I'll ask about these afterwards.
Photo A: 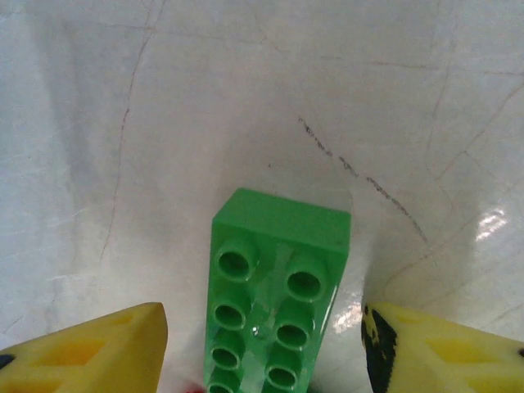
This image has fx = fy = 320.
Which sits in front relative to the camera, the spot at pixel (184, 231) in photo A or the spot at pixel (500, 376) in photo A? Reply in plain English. That would be the spot at pixel (500, 376) in photo A.
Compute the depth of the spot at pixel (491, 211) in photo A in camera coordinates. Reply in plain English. 74 millimeters.
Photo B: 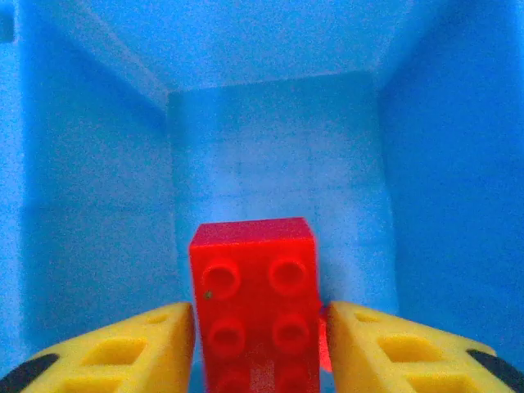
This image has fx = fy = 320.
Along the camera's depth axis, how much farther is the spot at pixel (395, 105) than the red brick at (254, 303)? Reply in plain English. The spot at pixel (395, 105) is farther by 72 millimeters.
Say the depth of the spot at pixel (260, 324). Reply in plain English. 88 millimeters or so.
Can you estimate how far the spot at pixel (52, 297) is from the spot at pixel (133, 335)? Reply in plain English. roughly 42 millimeters
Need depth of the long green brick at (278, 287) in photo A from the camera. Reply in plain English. Close to 76 millimeters.
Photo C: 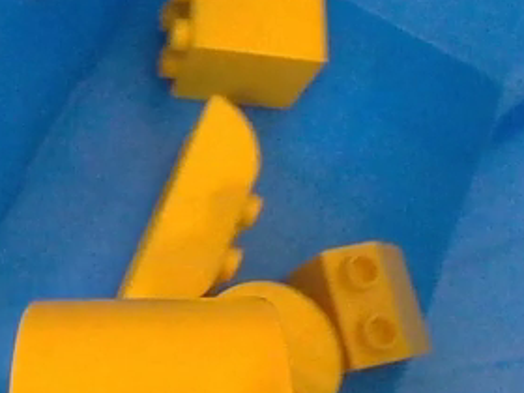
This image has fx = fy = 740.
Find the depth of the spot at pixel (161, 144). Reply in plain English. Roughly 224 millimeters.
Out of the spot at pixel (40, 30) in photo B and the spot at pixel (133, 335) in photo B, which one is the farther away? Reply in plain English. The spot at pixel (40, 30) in photo B is further away.
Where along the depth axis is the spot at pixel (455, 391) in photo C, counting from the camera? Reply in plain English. 197 millimeters or so.
